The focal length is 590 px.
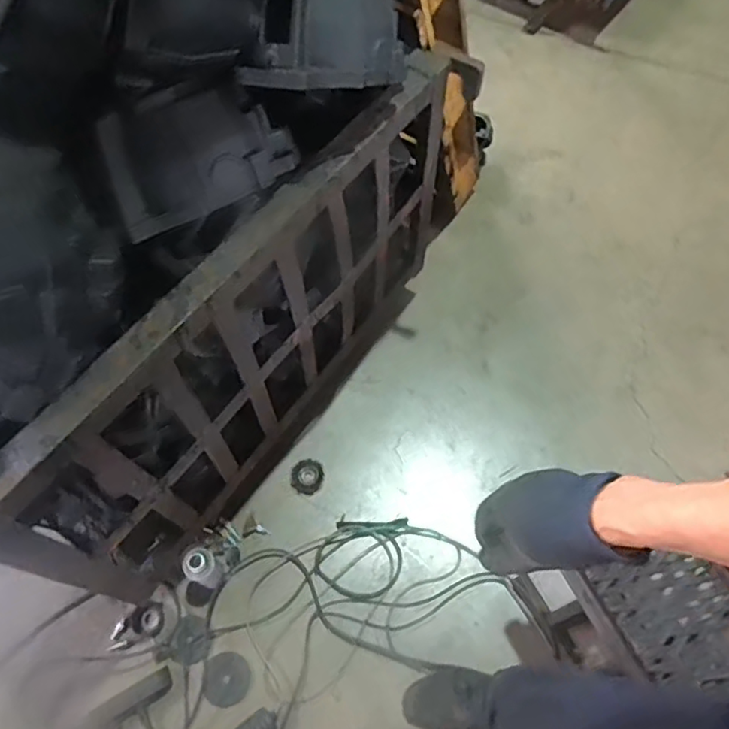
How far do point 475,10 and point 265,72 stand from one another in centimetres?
168.1

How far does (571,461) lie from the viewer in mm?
1391

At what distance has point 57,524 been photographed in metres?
1.065

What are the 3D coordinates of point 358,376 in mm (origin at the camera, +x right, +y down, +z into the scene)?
(-16, 30, 1449)

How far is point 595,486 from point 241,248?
0.563m

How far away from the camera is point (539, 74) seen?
200.6cm

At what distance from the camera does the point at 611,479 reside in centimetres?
47.8

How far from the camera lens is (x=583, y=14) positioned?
2000mm

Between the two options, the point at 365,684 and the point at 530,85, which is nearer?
the point at 365,684

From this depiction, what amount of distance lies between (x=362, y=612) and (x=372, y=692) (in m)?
0.145

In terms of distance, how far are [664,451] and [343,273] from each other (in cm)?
86.7

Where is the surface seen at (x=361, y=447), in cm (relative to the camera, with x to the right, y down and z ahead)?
(-0.6, 19.3, 137.7)

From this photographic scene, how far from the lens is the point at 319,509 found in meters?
1.299

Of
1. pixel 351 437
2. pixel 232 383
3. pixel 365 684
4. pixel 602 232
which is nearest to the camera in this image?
pixel 232 383

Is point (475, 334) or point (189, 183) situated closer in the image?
point (189, 183)

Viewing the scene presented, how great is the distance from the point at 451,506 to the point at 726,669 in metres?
0.570

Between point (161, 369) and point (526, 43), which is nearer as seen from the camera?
point (161, 369)

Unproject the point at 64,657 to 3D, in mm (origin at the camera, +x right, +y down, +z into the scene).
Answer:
(-576, 561, 1134)

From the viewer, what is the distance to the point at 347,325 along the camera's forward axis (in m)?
1.262

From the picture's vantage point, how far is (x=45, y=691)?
111.9 centimetres

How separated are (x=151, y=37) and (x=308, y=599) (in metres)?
1.024

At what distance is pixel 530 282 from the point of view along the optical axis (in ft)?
5.121

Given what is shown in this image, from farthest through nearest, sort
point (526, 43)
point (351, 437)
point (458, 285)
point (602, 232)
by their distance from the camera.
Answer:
1. point (526, 43)
2. point (602, 232)
3. point (458, 285)
4. point (351, 437)
